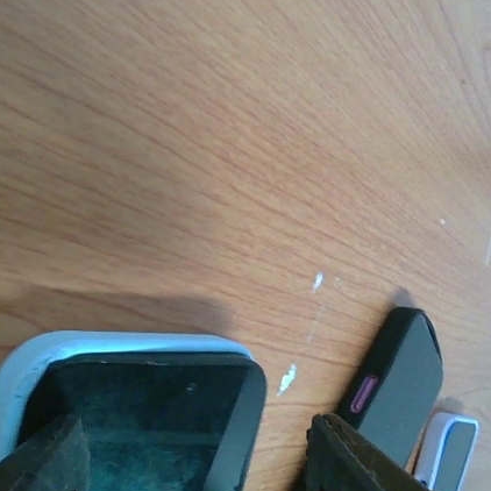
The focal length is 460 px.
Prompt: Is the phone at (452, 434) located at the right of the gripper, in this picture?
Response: Yes.

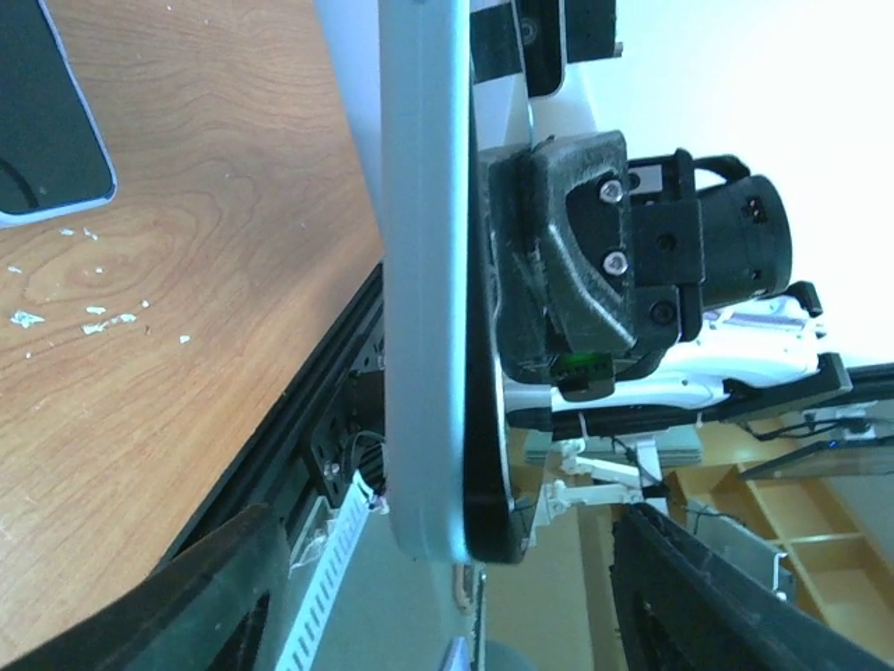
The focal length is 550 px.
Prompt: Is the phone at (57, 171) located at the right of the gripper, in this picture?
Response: No.

